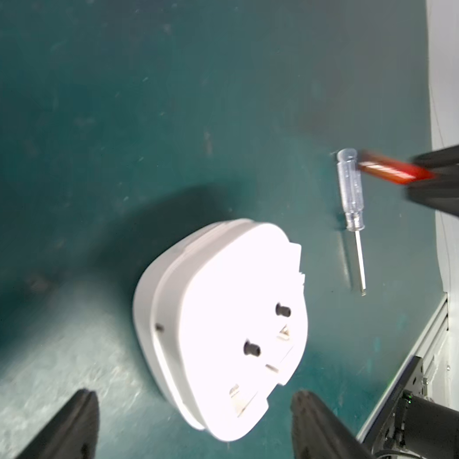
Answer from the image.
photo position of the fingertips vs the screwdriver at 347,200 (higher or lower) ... lower
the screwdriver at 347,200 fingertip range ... 24.8 centimetres
